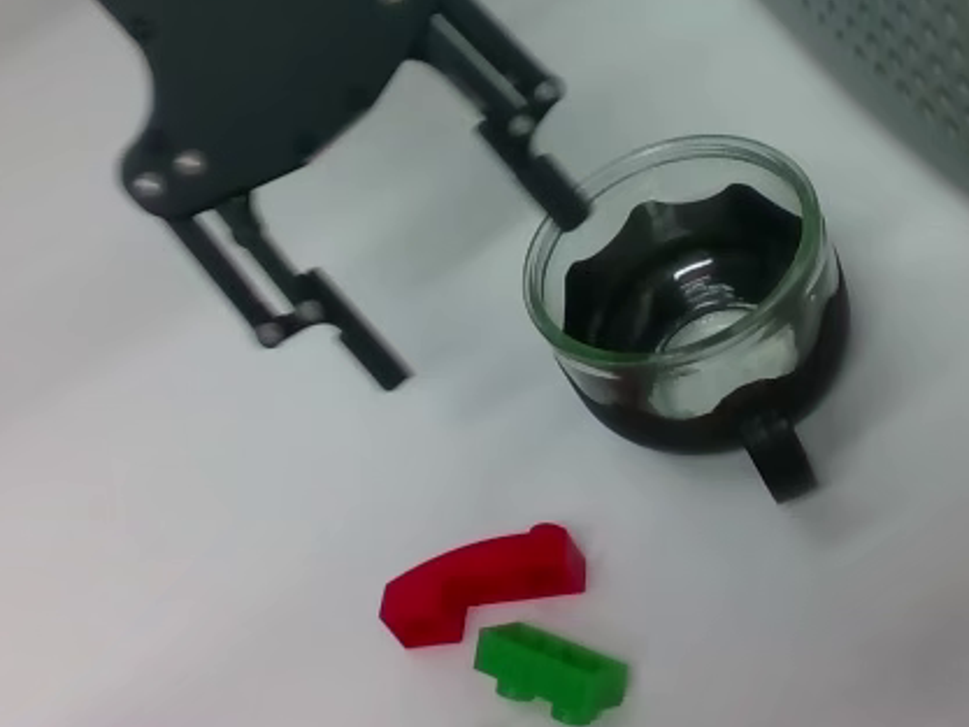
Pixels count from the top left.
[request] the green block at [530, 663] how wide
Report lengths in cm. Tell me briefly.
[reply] The width of the green block at [530, 663] is 1.4 centimeters.
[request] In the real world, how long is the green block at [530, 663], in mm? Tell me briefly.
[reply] The longest measurement of the green block at [530, 663] is around 34 millimeters.
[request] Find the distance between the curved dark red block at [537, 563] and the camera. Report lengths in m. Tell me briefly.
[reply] Measured from the camera, the curved dark red block at [537, 563] is 0.334 meters away.
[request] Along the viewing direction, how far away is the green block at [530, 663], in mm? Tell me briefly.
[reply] The distance from the camera to the green block at [530, 663] is 315 millimeters.
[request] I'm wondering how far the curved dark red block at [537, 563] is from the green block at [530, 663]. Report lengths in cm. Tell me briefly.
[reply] Straight-line distance, the green block at [530, 663] to the curved dark red block at [537, 563]: 2.6 centimeters.
